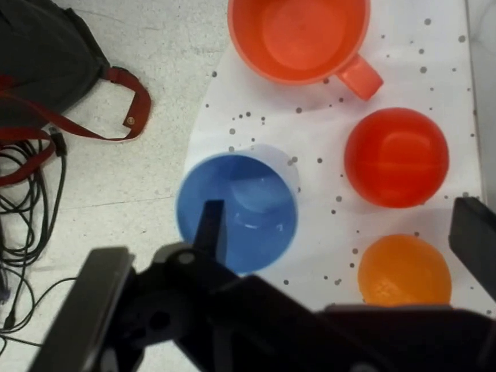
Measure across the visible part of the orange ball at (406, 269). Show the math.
Actual span ≈ 4.0 cm
Opposite edges: (358, 271), (448, 268)
Apparent span = √((448 − 358)² + (271 − 268)²) = 90 px
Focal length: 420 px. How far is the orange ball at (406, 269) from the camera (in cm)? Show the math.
Depth = focal length × actual span ÷ apparent span = 420 × 4.0 ÷ 90 = 18.7 cm
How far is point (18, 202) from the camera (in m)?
0.882
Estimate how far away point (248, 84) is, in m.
0.217
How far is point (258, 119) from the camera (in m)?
0.219
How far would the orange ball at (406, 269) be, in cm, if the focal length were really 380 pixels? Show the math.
Depth = focal length × actual span ÷ apparent span = 380 × 4.0 ÷ 90 = 16.9 cm
